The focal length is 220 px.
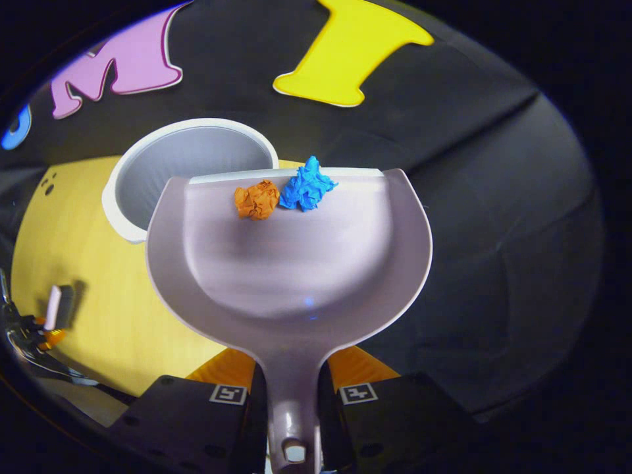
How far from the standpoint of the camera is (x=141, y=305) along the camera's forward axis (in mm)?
280

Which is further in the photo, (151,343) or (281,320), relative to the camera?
(151,343)

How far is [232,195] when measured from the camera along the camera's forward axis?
17.4 cm

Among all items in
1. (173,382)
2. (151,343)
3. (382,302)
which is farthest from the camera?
(151,343)

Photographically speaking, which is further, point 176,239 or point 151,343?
point 151,343

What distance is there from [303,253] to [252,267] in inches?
1.72

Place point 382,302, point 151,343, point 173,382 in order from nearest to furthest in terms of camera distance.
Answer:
1. point 173,382
2. point 382,302
3. point 151,343

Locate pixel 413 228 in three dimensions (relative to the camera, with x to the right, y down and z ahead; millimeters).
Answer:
(79, -8, 158)

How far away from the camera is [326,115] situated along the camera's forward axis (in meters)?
0.300

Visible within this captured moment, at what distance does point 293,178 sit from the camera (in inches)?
6.66

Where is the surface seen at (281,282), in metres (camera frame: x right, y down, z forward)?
(-0.027, 0.041, 0.159)

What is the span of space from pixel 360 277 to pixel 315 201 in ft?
0.261

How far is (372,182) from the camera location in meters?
0.184

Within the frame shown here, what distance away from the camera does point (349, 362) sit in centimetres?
9.4

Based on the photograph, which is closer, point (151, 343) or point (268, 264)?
point (268, 264)

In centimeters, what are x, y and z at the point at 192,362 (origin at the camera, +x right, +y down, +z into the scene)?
(-22.4, 27.1, 27.8)

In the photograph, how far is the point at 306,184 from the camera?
0.168 meters

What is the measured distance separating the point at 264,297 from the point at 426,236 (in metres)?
0.134

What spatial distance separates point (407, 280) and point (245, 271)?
125 millimetres

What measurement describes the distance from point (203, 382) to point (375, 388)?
0.239 feet

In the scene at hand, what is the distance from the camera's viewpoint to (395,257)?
16.3cm

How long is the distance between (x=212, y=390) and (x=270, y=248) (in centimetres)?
12.7

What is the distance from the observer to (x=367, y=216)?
0.178 metres
